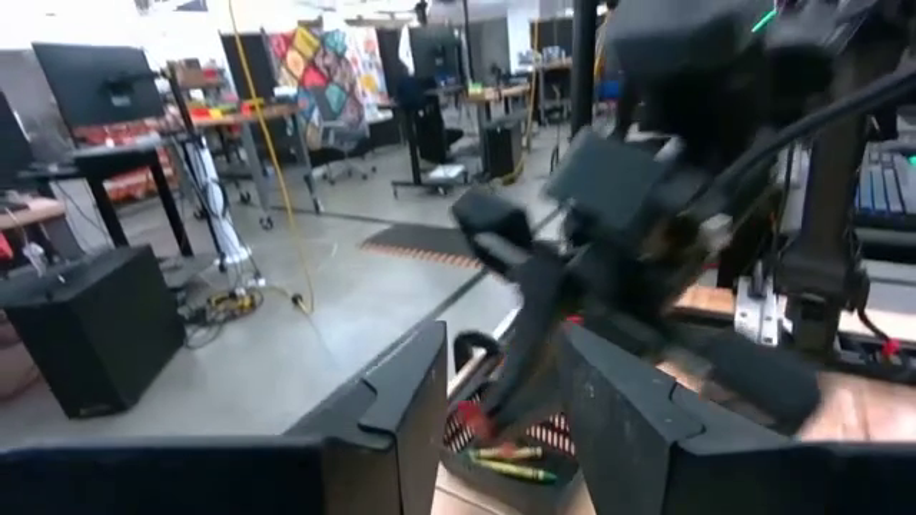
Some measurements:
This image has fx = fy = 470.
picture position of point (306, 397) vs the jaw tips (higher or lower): Lower.
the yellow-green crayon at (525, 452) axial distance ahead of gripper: 11.7 in.
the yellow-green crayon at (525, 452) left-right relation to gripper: Right.
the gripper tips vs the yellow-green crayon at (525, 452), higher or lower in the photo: Higher.
